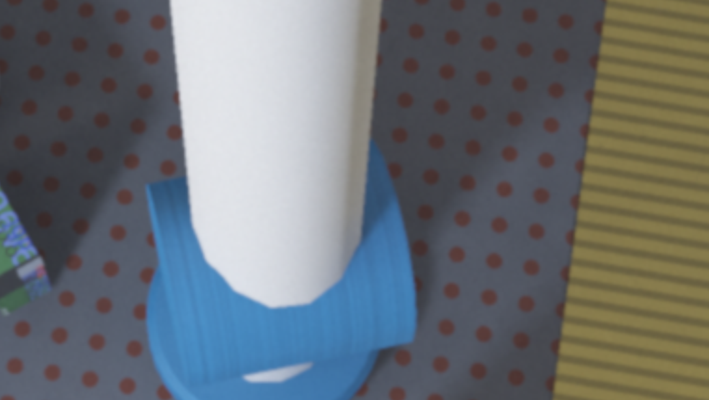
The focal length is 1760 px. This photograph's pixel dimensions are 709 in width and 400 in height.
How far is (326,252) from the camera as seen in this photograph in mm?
649

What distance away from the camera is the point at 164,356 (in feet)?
2.68

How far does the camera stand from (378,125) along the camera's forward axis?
35.09 inches

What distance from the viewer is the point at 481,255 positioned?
34.64 inches

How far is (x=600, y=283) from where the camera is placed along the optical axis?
1515 millimetres

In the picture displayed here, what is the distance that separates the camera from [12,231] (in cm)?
77.8

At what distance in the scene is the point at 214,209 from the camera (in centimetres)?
62.6

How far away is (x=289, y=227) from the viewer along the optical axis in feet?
2.04
